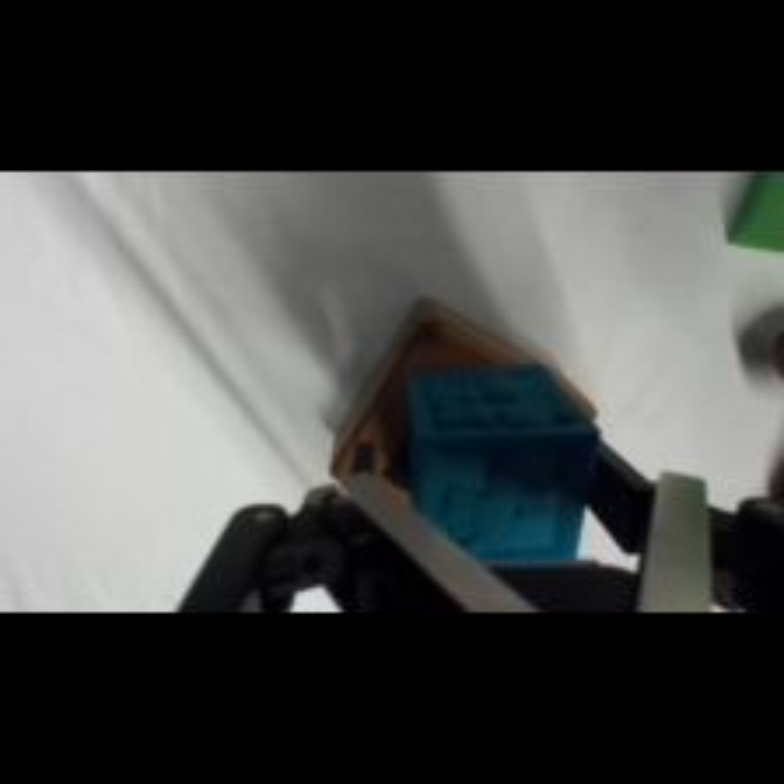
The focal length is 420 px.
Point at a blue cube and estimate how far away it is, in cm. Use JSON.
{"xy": [502, 460], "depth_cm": 13.0}
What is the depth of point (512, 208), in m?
0.180
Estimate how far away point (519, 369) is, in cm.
16.5
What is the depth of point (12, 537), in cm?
24.9
